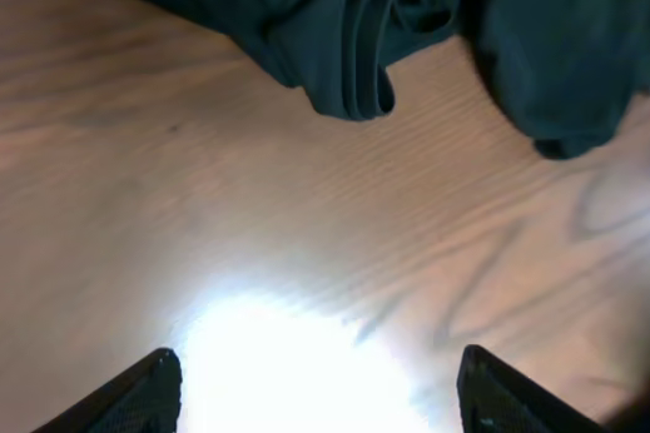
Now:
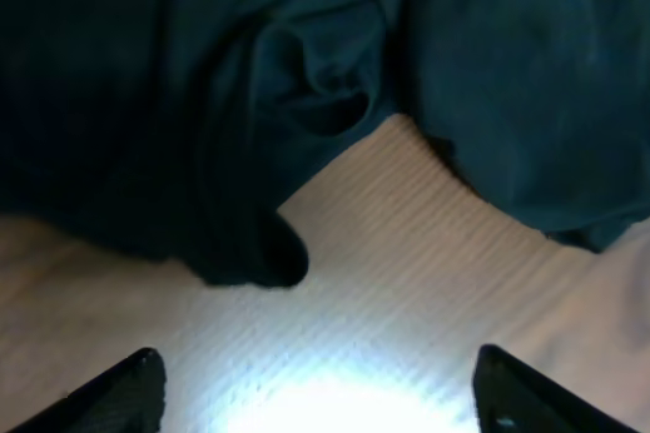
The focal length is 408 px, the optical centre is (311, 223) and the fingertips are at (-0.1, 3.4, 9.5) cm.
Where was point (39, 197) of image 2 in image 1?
[242, 19]
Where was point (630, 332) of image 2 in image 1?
[572, 228]
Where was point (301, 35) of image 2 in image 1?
out of view
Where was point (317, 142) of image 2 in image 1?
[412, 35]
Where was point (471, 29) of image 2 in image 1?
out of view
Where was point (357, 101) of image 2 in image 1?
[443, 15]
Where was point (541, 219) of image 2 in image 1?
[537, 126]
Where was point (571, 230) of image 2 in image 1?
[553, 141]
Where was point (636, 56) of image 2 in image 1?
[625, 39]
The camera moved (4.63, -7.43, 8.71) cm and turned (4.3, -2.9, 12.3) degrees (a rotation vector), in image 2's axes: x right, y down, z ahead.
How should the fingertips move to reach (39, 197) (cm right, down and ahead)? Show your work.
Same point in image 1: (242, 19)
Lens distortion: small
With the camera's turn undone = (242, 19) rotated by (-4.3, 2.9, -12.3) degrees = (228, 74)
Disparity in x = 228 - 39 = 189 px
Pixels from centre = 228 - 311 = -83 px
Depth = (focal length * move right - pixels from centre * move ahead) / disparity = (408 * 4.63 - (-83) * 8.71) / 189 = (1889.04 - (-722.93)) / 189 = 2611.97 / 189 = 13.8 cm
Right of the camera = (x - centre x) * depth / focal length = (39 - 311) * 13.8 / 408 = -9.2 cm
Down from the camera = (y - centre y) * depth / focal length = (197 - 223) * 13.8 / 408 = -0.9 cm
Offset = (right, down, depth) - fingertips = (-9.2, -0.9, 13.8) - (-0.1, 3.4, 9.5) = (-9.1, -4.3, 4.3) cm
Between the fingers? no
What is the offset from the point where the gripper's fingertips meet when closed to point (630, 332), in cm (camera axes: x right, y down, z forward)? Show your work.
Same point in image 1: (572, 228)
Lens distortion: small
With the camera's turn undone = (572, 228) rotated by (-4.3, 2.9, -12.3) degrees = (600, 199)
Disparity in y = 199 - 332 = -133 px
Pixels from centre = 199 - 223 = -24 px
Depth = (focal length * move down - pixels from centre * move ahead) / disparity = (408 * (-7.43) - (-24) * 8.71) / (-133) = (-3031.44 - (-209.04)) / (-133) = -2822.4 / (-133) = 21.2 cm
Right of the camera ~ 16.8 cm
Down from the camera ~ 5.7 cm
Offset = (right, down, depth) - fingertips = (16.8, 5.7, 21.2) - (-0.1, 3.4, 9.5) = (16.9, 2.3, 11.7) cm
Between the fingers? no
